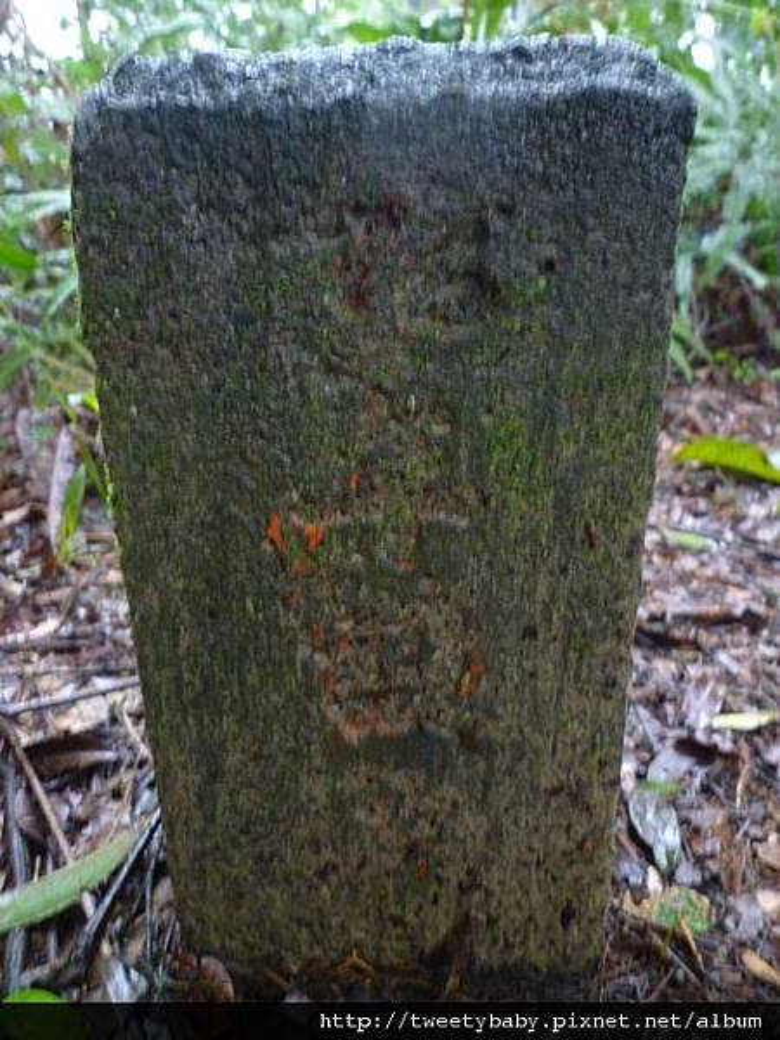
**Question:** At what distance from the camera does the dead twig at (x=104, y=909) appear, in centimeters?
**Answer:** Approx. 44.2 centimeters

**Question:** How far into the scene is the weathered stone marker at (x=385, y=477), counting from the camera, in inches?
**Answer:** Approx. 14.2 inches

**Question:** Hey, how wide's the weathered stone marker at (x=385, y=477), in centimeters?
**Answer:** Approx. 13.4 centimeters

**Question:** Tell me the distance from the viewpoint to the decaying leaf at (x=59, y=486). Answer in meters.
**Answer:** Approx. 0.701 meters

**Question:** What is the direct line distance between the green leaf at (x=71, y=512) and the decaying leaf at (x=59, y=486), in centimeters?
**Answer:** Approx. 5.7 centimeters

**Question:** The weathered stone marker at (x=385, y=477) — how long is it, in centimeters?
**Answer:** Approx. 22.9 centimeters

